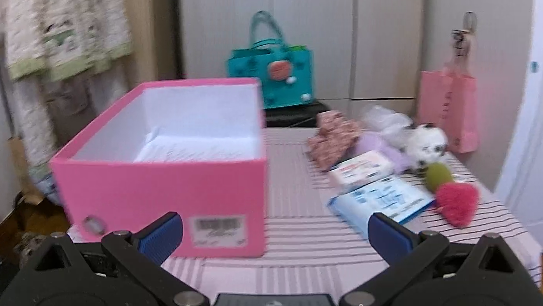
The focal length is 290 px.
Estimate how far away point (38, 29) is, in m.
0.613
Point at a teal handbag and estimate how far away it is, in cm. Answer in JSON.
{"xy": [283, 69], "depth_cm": 96.3}
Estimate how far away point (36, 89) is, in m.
0.699
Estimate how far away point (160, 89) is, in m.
0.474
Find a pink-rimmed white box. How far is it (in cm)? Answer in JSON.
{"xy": [182, 146], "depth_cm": 48.6}
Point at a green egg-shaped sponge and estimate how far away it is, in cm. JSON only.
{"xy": [437, 174], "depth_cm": 35.8}
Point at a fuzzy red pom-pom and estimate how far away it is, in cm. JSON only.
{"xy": [456, 199], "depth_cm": 30.1}
